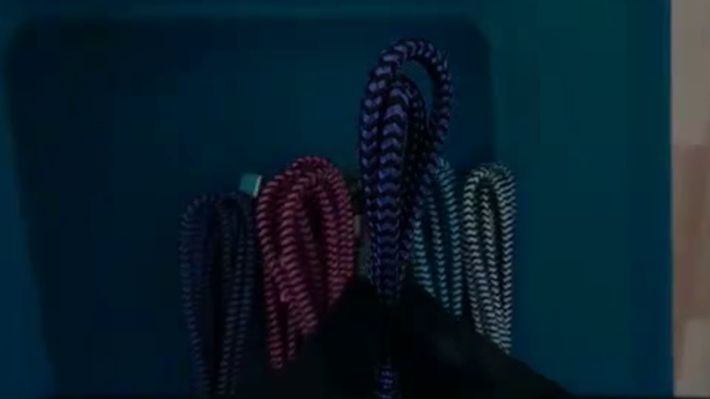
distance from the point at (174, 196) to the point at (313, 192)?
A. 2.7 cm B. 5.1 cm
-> B
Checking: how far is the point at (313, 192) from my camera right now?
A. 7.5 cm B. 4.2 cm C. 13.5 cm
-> C
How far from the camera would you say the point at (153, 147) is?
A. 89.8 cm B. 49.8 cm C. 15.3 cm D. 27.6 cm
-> C
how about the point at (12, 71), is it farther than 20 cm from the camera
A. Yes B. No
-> B
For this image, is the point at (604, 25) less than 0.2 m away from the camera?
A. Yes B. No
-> A
